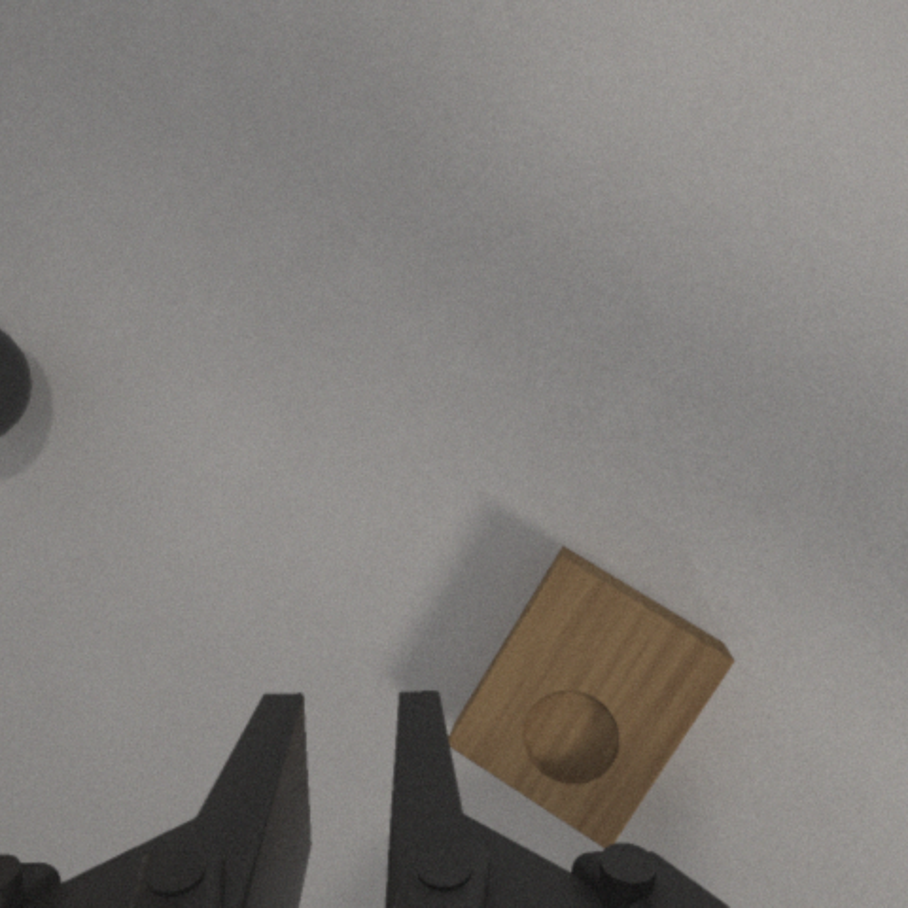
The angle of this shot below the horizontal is 80°.
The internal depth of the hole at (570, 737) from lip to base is 0.6 cm.
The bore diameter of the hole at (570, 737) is 2.7 cm.
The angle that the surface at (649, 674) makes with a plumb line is 90°.
